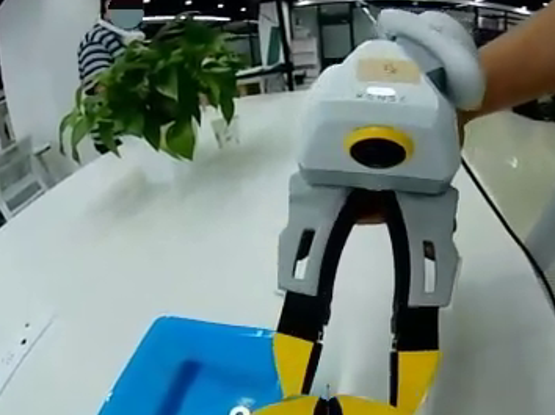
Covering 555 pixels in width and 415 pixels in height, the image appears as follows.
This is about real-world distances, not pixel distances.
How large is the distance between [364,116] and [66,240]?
2.018ft

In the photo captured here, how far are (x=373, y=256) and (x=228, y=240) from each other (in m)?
0.19

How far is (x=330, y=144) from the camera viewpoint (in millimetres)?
132

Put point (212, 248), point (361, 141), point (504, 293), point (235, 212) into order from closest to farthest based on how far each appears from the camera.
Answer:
point (361, 141)
point (504, 293)
point (212, 248)
point (235, 212)

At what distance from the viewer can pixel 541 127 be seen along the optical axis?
355.1 centimetres

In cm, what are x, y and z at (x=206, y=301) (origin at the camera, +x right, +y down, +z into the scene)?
(-7.7, 9.7, 33.5)

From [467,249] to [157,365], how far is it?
13.56 inches

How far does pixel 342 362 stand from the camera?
0.787 ft

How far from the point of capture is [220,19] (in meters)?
4.84

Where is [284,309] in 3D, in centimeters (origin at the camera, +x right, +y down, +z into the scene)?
(0.3, 5.2, 16.3)

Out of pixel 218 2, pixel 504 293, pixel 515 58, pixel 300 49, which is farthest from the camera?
pixel 300 49

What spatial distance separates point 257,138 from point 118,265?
563mm

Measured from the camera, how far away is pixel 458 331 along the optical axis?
241 mm

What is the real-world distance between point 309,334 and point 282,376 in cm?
2.6

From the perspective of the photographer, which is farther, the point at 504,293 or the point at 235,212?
the point at 235,212

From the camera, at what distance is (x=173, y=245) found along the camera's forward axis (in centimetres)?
45.1

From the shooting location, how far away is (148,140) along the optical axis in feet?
1.80

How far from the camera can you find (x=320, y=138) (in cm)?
13.1

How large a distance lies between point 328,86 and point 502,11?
6.73 metres

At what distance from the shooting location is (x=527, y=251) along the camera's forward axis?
0.31 m

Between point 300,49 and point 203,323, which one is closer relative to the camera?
point 203,323

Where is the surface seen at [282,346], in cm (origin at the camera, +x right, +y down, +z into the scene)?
(0.1, 7.0, 15.6)

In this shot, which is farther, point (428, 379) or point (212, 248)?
point (212, 248)
